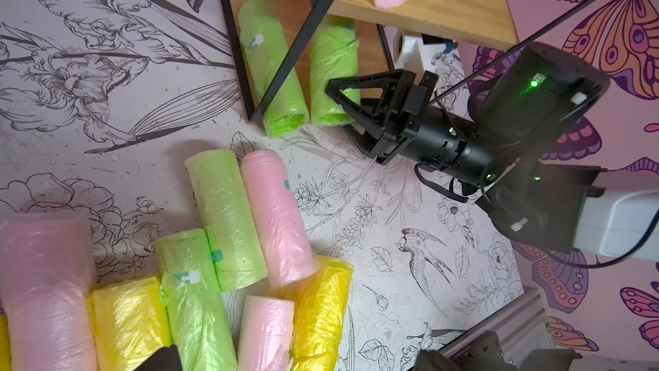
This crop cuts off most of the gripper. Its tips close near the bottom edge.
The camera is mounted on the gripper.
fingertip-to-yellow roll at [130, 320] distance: 16.9 cm
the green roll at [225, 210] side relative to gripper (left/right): Left
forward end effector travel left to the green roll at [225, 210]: 16.4 cm
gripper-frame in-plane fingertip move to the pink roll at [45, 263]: 18.4 cm to the left; 2.0 cm down
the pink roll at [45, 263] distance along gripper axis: 8.8 cm
